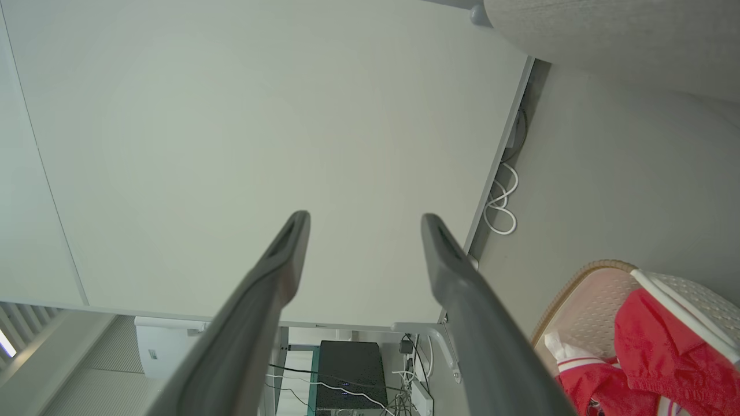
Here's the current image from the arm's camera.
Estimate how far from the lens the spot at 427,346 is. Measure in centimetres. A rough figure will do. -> I'd estimate 131 cm.
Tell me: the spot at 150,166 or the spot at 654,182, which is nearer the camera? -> The spot at 654,182 is nearer the lens.
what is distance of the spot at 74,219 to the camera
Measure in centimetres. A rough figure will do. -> 74 cm, roughly.
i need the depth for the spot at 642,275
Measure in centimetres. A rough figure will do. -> Somewhere near 29 cm.
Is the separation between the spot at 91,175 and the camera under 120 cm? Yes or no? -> Yes.
